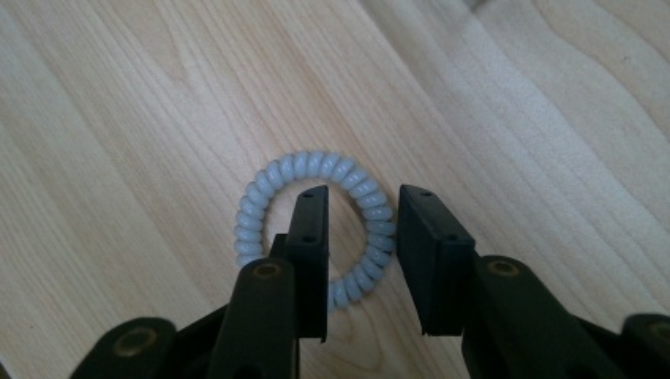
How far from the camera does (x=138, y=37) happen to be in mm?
119

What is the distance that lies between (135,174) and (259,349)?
3.84 inches

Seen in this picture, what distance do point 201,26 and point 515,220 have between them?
4.85 inches

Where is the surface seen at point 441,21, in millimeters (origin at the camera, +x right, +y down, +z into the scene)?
(34, -54, 110)

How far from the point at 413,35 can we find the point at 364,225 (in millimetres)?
64

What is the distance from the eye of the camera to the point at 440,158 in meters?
0.111

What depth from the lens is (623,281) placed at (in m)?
0.107

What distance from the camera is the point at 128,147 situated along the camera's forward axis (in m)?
0.121

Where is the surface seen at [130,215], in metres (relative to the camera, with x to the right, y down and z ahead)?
(-0.073, 0.009, 0.122)

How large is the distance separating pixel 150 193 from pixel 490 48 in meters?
0.124

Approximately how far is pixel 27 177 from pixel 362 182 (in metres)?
0.122

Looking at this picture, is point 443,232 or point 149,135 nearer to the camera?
point 443,232

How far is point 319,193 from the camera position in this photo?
0.353ft

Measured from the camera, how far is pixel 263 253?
0.384ft

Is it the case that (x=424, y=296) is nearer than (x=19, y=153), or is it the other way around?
(x=424, y=296)

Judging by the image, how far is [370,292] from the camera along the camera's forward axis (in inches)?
4.50

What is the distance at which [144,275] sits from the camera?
0.122 meters

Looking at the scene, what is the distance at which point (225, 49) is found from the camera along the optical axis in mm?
117

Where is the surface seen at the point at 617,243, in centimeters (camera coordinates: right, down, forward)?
(8.9, 1.7, 10.7)

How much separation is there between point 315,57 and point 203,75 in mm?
39
